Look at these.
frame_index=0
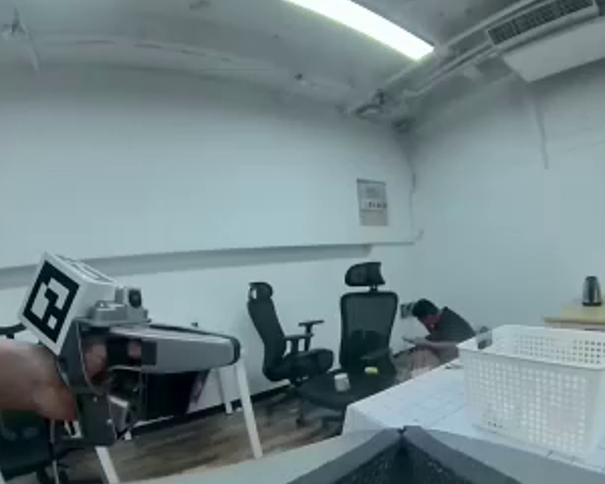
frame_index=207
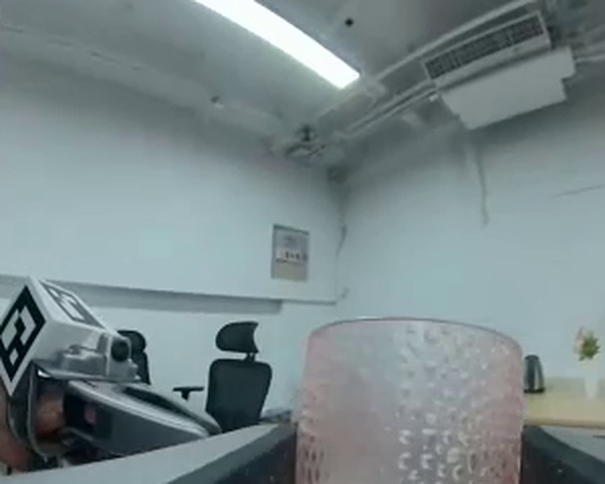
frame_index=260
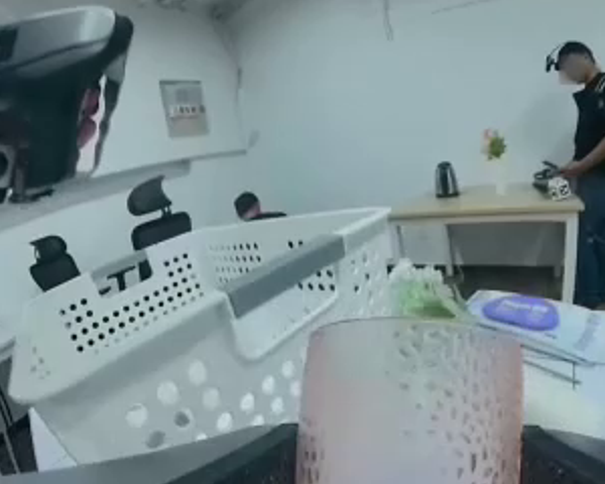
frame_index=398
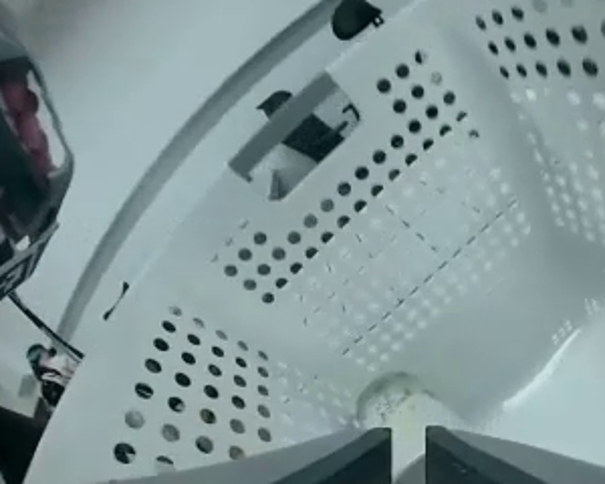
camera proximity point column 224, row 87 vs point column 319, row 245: point column 319, row 245
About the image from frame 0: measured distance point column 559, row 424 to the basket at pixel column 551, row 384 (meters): 0.1
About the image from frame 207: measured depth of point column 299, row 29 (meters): 1.7
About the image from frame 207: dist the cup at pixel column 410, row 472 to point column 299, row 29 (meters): 2.1
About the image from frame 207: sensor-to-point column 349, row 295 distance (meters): 3.4
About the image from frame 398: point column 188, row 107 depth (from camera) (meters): 2.3
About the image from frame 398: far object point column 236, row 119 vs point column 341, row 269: point column 236, row 119
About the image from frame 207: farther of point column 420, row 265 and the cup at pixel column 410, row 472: point column 420, row 265
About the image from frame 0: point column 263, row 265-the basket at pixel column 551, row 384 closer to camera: basket at pixel column 551, row 384
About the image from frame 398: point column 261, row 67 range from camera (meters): 2.3
